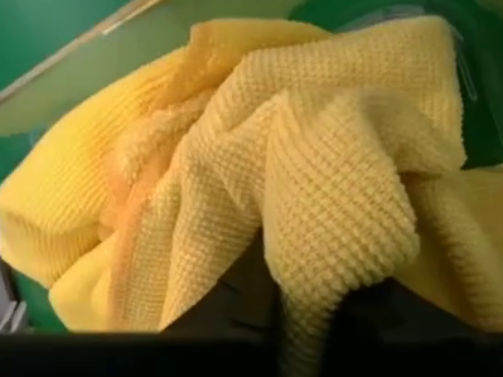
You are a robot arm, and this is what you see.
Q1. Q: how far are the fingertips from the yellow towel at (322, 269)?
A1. Approximately 0.039 m

